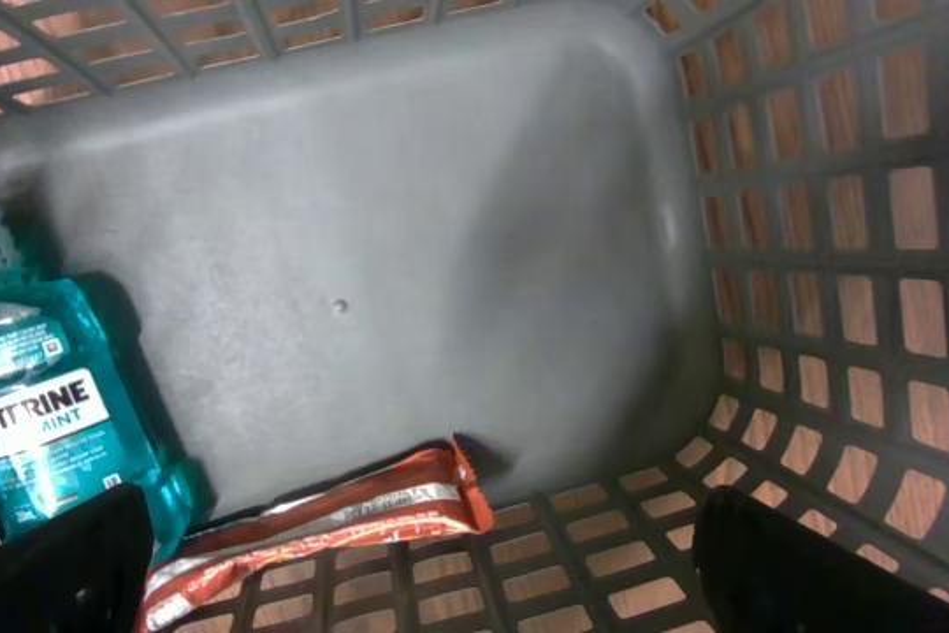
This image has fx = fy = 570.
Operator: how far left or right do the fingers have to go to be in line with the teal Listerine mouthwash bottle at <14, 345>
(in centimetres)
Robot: 16.4 centimetres to the left
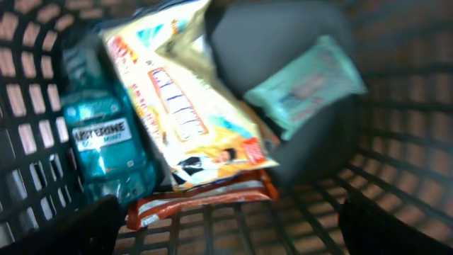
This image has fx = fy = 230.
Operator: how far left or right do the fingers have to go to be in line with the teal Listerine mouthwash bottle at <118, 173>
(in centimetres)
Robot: 12.1 centimetres to the left
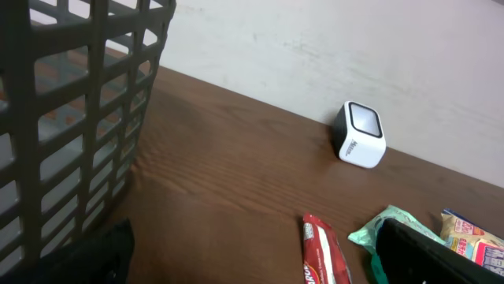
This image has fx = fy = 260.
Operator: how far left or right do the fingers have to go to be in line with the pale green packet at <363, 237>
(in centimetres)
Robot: 14.7 centimetres to the right
